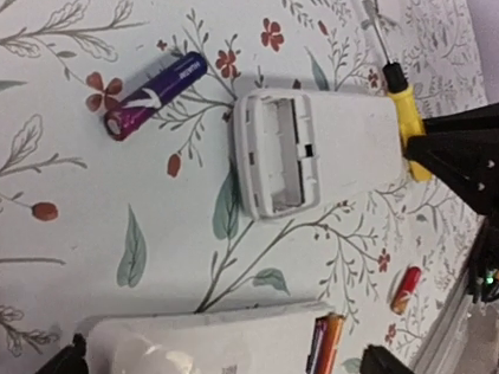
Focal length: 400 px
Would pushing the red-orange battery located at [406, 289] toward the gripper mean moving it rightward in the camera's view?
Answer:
No.
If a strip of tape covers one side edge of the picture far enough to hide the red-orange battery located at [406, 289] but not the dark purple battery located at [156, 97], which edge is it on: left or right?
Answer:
Right.
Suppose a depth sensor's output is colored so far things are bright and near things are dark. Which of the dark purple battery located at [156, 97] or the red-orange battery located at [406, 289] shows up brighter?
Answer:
The red-orange battery.
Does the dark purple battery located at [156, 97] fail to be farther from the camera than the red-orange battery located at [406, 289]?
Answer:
Yes.
